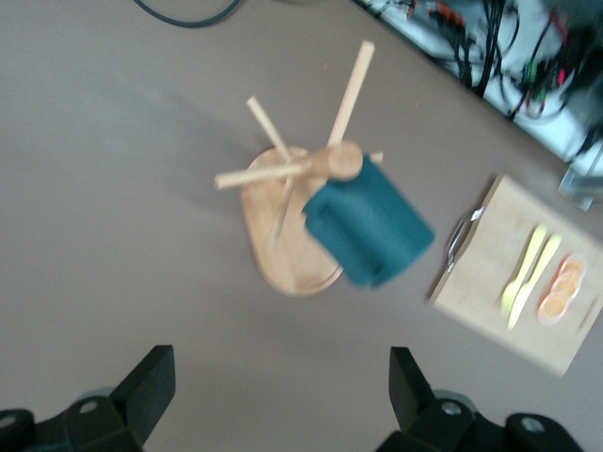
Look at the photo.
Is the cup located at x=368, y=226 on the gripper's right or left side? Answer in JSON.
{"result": "right"}
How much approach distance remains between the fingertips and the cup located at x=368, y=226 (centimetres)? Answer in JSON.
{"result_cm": 13.8}
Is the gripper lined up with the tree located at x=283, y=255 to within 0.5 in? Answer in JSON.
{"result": false}
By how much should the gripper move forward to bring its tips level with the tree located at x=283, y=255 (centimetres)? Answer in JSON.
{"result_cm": 37.0}
